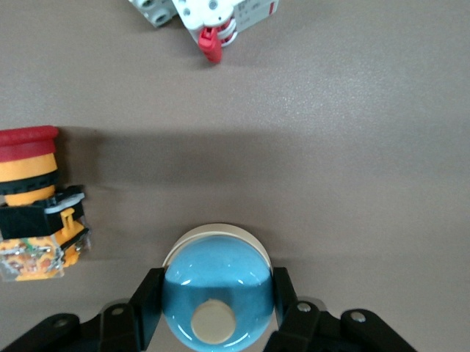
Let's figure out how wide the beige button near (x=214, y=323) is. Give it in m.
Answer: Probably around 0.019 m.
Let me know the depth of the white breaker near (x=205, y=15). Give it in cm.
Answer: Depth: 11.2 cm.
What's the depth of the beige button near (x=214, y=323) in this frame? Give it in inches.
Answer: The camera is 4.8 in from the beige button near (x=214, y=323).
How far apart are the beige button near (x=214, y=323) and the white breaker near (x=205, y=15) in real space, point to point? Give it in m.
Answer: They're about 0.128 m apart.
